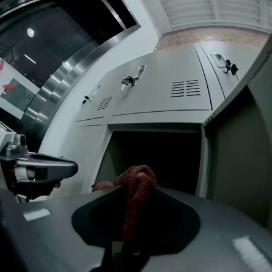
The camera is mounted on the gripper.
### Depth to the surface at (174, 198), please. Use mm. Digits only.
58

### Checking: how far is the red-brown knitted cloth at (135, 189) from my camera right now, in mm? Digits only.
90

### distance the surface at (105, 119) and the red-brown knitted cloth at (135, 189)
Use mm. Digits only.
247

